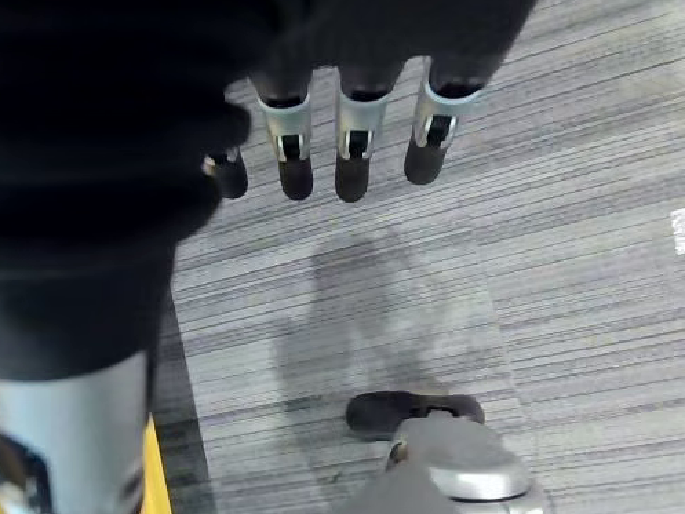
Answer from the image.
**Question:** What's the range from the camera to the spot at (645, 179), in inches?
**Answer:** 23.9 inches

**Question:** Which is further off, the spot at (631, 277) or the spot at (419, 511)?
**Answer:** the spot at (631, 277)

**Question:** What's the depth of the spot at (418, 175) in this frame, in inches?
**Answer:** 8.5 inches

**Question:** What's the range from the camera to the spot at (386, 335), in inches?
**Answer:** 25.0 inches

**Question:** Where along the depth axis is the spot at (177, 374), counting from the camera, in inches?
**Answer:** 26.4 inches

